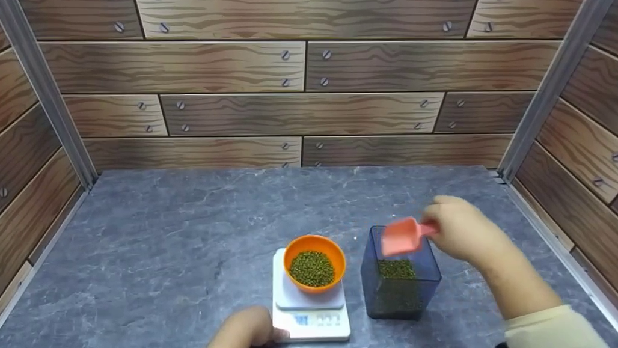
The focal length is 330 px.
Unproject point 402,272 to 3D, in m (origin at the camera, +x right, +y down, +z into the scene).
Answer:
(0.183, 0.193, 0.662)

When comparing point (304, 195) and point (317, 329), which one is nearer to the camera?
point (317, 329)

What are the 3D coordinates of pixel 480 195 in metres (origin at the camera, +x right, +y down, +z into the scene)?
(0.445, 0.057, 0.883)

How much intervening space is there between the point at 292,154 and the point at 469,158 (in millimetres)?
521

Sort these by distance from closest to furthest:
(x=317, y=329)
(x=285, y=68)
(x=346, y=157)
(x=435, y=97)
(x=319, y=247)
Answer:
(x=317, y=329), (x=319, y=247), (x=285, y=68), (x=435, y=97), (x=346, y=157)

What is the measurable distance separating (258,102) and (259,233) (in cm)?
32.0

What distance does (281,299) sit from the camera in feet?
1.966

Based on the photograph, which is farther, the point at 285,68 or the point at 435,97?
the point at 435,97

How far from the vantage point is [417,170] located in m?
0.953

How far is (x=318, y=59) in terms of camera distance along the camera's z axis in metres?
0.743

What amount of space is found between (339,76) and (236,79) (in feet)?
0.802

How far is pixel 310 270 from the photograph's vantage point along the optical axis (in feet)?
1.979

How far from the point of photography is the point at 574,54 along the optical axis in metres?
0.768

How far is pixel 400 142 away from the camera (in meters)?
0.918

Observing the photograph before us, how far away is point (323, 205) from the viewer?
0.827 meters

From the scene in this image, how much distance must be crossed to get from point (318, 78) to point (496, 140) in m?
0.551

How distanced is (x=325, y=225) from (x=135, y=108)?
0.550 m

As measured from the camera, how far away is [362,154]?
3.070 ft

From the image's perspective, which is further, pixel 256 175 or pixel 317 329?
pixel 256 175

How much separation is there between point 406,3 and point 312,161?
0.448 m

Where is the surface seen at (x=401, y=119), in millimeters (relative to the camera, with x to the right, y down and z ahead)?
(242, -142, 868)

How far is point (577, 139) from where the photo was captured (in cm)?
78.6

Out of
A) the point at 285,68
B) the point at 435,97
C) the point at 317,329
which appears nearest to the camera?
the point at 317,329
